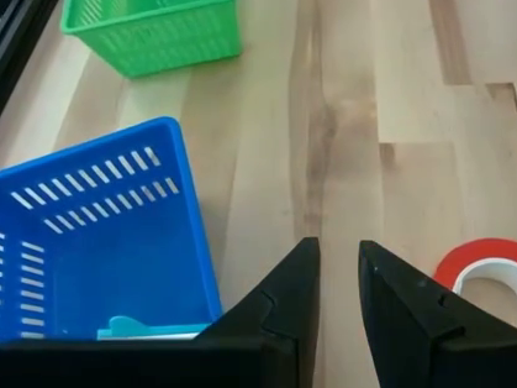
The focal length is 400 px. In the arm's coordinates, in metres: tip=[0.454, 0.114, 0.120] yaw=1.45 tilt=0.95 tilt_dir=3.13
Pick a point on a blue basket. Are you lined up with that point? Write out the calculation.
Blue basket: pixel (74, 251)
Where the gripper would land if it went straight down: (353, 344)
Error right in the picture ≈ -0.155 m
Error up in the picture ≈ 0.053 m
Picture right, in the arm's axes = (cos(yaw), sin(yaw)) = (cos(1.45), sin(1.45)) = (0.121, 0.993)
Picture up, in the arm's axes = (-sin(yaw), cos(yaw)) = (-0.993, 0.121)
Move = error right × picture right + error up × picture up = -0.155 × (0.121, 0.993) + 0.053 × (-0.993, 0.121) = (-0.071, -0.148) m
New position = tip + move = (0.454, 0.114) + (-0.071, -0.148) = (0.383, -0.034) m
Distance to move = √((-0.071)² + (-0.148)²) = 0.164 m
Lined up (within 0.02 m)? 0.164 ≥ 0.02, so no
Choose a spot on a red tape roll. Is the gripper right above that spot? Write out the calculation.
Red tape roll: pixel (497, 258)
Where the gripper would land if it went straight down: (353, 344)
Error right in the picture ≈ 0.068 m
Error up in the picture ≈ 0.029 m
Picture right, in the arm's axes = (cos(yaw), sin(yaw)) = (cos(1.45), sin(1.45)) = (0.121, 0.993)
Picture up, in the arm's axes = (-sin(yaw), cos(yaw)) = (-0.993, 0.121)
Move = error right × picture right + error up × picture up = 0.068 × (0.121, 0.993) + 0.029 × (-0.993, 0.121) = (-0.021, 0.071) m
New position = tip + move = (0.454, 0.114) + (-0.021, 0.071) = (0.433, 0.185) m
Distance to move = √((-0.021)² + 0.071²) = 0.074 m
Lined up (within 0.02 m)? 0.074 ≥ 0.02, so no
